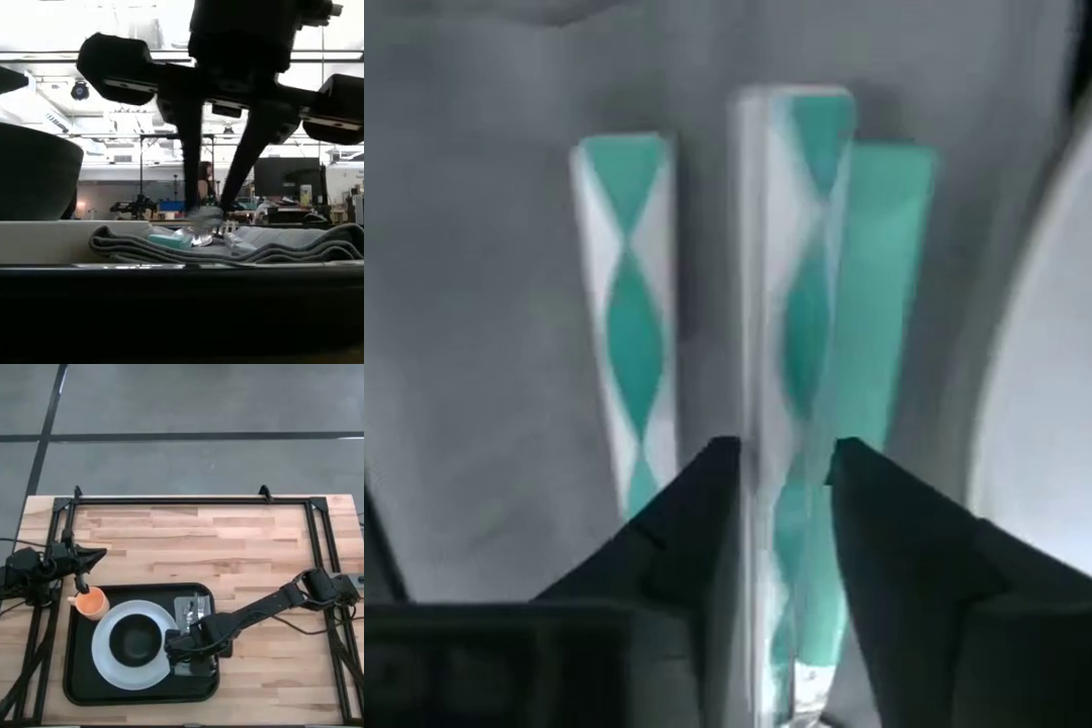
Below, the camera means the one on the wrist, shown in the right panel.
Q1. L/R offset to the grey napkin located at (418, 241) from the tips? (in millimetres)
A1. Left: 60 mm.

